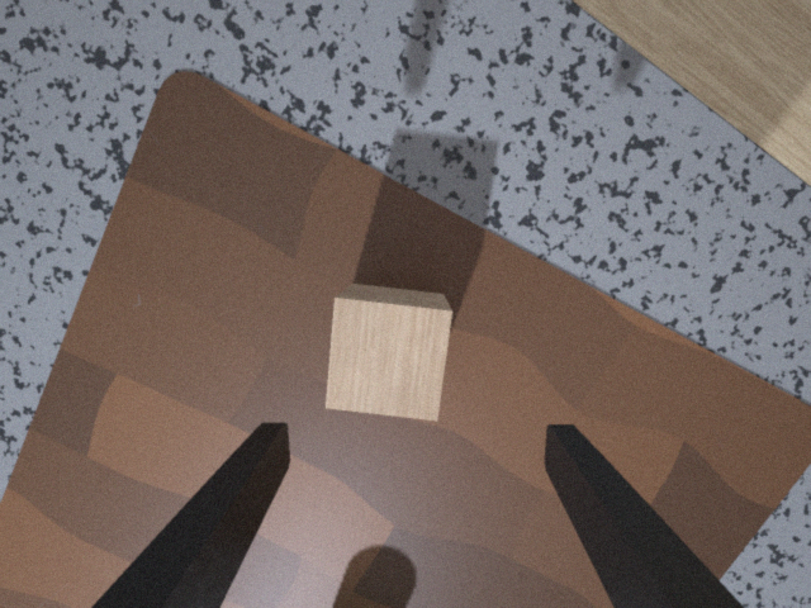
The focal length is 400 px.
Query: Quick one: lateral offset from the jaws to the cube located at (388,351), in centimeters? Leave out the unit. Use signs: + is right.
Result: -1.0
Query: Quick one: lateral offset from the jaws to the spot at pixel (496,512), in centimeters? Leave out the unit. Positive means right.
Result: 4.2
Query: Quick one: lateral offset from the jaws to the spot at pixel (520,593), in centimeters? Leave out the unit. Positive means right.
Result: 5.7
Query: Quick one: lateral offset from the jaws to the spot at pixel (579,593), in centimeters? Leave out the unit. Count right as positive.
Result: 8.9
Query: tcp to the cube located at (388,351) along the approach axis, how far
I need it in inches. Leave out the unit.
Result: 1.4
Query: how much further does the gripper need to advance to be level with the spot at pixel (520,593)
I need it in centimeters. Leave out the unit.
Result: 7.4
